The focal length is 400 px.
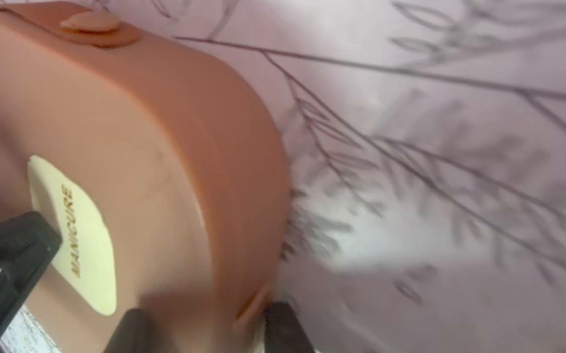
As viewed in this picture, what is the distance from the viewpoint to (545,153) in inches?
2.46

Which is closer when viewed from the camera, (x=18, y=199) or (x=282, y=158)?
(x=282, y=158)

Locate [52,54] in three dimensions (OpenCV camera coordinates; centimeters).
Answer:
(-4.9, -2.4, 7.5)

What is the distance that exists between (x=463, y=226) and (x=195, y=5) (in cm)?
6.3

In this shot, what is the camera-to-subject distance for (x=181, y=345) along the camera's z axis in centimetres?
8.7

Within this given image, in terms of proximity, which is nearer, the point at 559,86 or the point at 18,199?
the point at 559,86

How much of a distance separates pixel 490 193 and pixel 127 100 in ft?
0.199

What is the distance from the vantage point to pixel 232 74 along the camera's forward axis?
3.21 inches

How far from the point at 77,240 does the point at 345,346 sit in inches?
2.69

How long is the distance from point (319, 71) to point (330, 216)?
0.028 meters

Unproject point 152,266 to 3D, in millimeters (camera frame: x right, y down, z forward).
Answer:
(-28, 17, 83)

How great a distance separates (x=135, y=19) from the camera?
92 mm

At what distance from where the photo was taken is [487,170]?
0.221 feet

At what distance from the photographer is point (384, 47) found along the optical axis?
66 millimetres

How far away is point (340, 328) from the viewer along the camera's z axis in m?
0.098

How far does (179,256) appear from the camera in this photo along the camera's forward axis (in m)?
0.077

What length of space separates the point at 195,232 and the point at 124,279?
3.2 centimetres

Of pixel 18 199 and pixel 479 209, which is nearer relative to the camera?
pixel 479 209

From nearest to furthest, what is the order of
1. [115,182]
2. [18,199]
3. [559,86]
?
[559,86] < [115,182] < [18,199]

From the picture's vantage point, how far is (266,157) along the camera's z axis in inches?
3.19

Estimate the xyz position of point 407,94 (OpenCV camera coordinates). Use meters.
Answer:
(0.019, -0.013, 0.068)

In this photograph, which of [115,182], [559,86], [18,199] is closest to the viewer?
[559,86]
